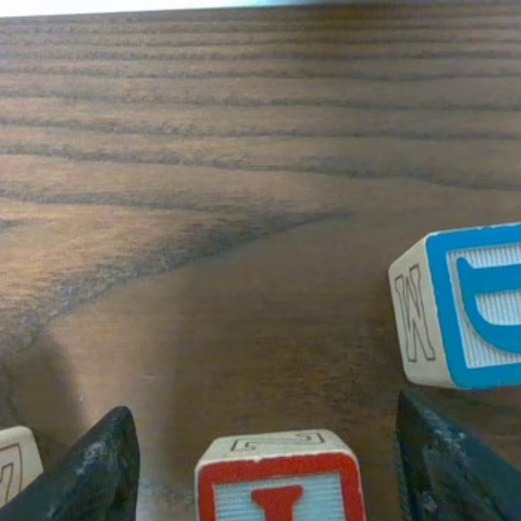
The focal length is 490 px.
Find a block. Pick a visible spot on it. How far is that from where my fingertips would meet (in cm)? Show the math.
Where the fingertips would meet: at (251, 444), depth ≈ 9.5 cm
Block: at (490, 284), depth ≈ 9.2 cm
Forward = object depth - fingertip depth = 9.2 - 9.5 = -0.3 cm
Right of the fingertips ≈ 4.6 cm
Down from the fingertips ≈ -3.1 cm
Total distance = sqrt(forward^2 + right^2 + down^2) = sqrt((-0.3)^2 + 4.6^2 + (-3.1)^2) = 5.6 cm
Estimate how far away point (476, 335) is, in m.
0.091
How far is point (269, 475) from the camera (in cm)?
8.6
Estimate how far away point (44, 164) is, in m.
0.134
